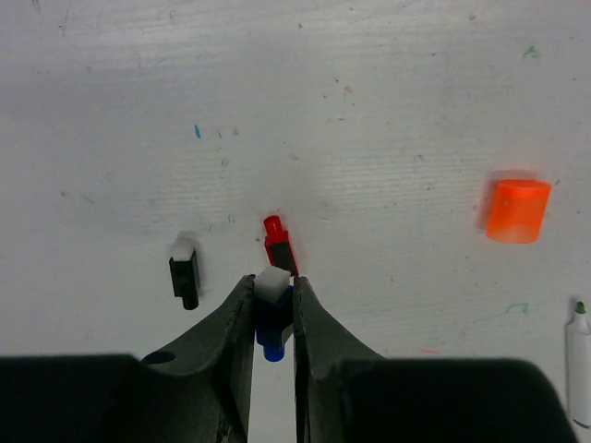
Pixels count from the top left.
<question>Planning a pinch grasp: is the orange cap at column 517, row 210 narrower than the 5 centimetres finger gap?
(A) No
(B) Yes</question>
<answer>B</answer>
<question>Which object lies further away from the lens, the black cap at column 185, row 274 or the blue cap at column 271, row 325?
(A) the blue cap
(B) the black cap</question>
<answer>B</answer>
<question>Depth reading at the red cap at column 277, row 245?
(A) 30.4 centimetres
(B) 18.6 centimetres
(C) 11.4 centimetres
(D) 49.7 centimetres</question>
<answer>B</answer>
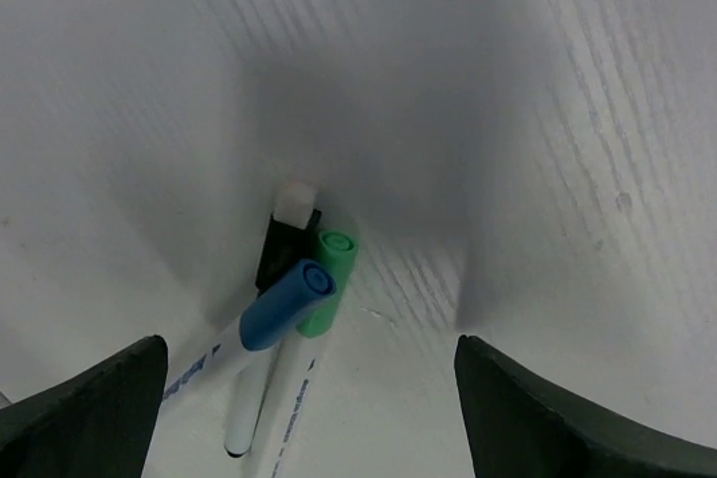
<question>Depth reading at the blue cap at column 288, row 302?
(A) 13.2 centimetres
(B) 6.4 centimetres</question>
<answer>A</answer>
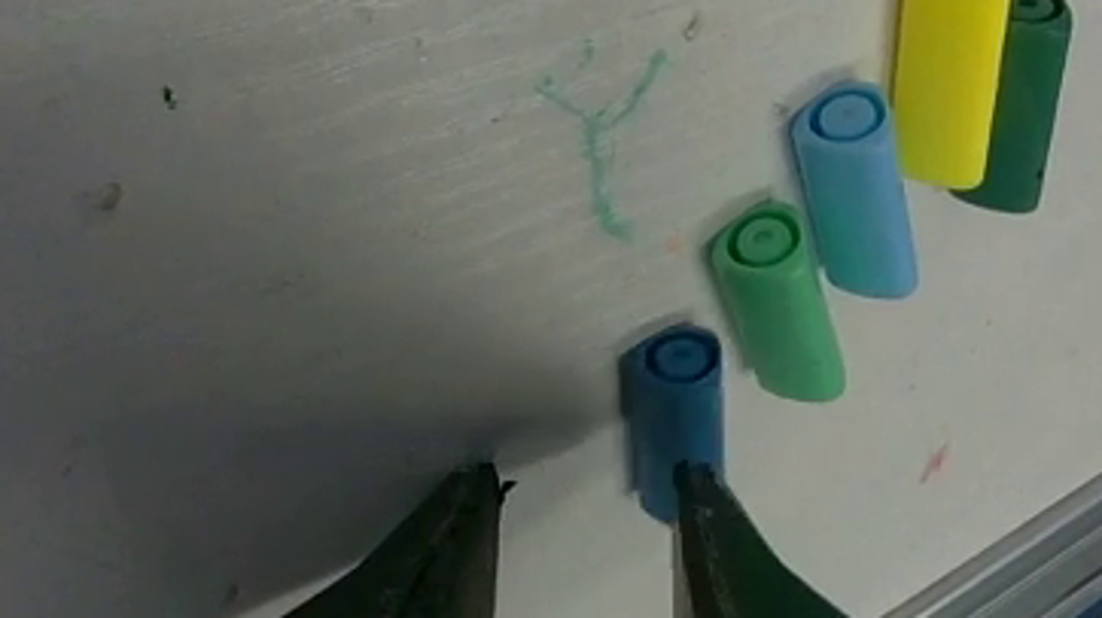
<question>Depth reading at the adjacent dark-blue cap at column 671, row 403?
(A) 26.7 centimetres
(B) 8.2 centimetres
(C) 48.1 centimetres
(D) 14.8 centimetres</question>
<answer>D</answer>
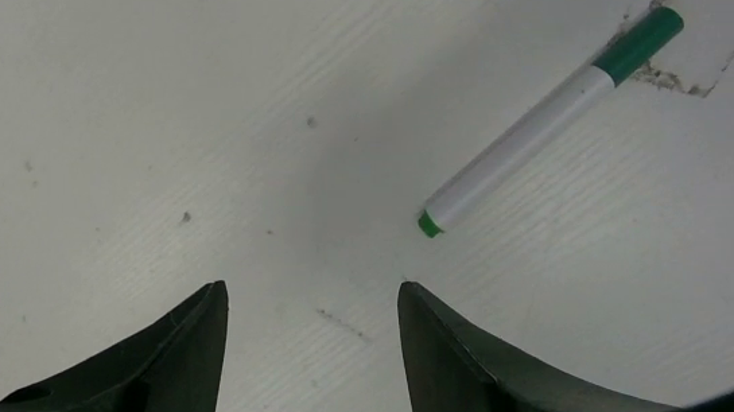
<question>Depth reading at the white pen at column 521, row 148?
(A) 22.0 centimetres
(B) 10.8 centimetres</question>
<answer>A</answer>
